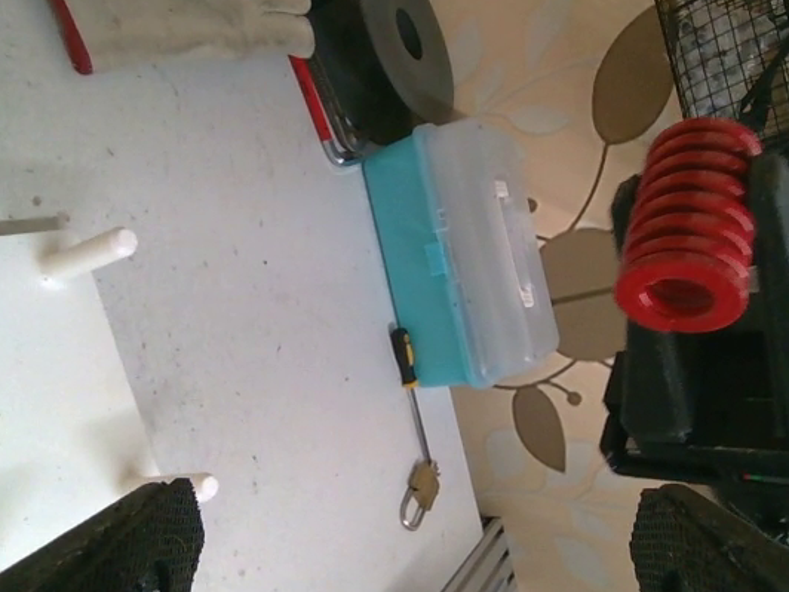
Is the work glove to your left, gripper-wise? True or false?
true
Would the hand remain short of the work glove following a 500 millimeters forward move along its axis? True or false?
false
